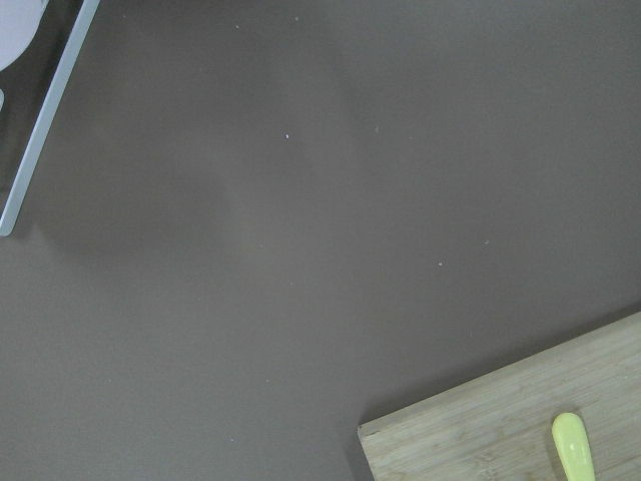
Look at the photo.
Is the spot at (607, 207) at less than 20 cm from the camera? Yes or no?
no
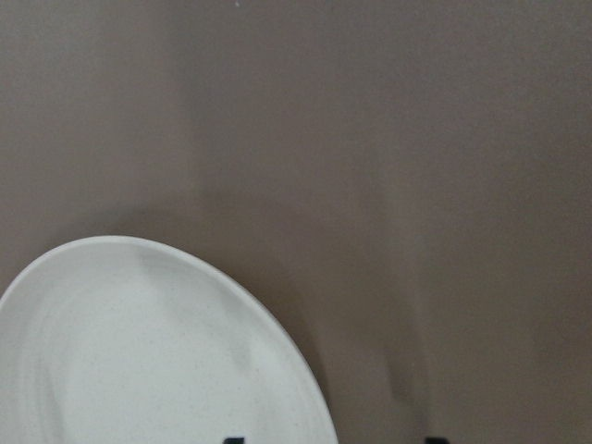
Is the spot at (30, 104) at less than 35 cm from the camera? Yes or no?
yes
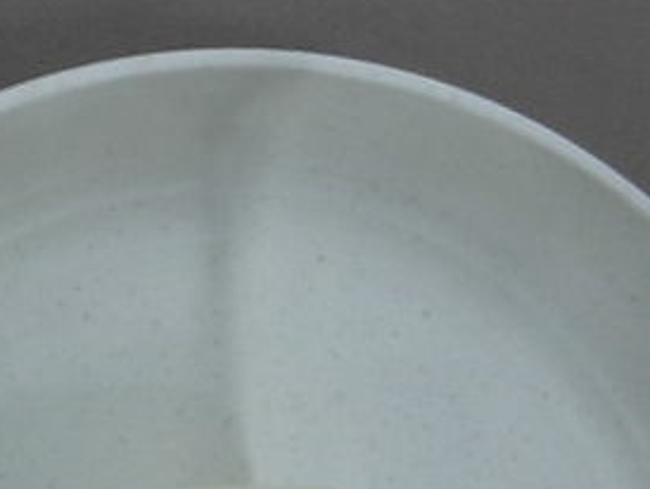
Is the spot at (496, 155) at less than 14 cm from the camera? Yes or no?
no
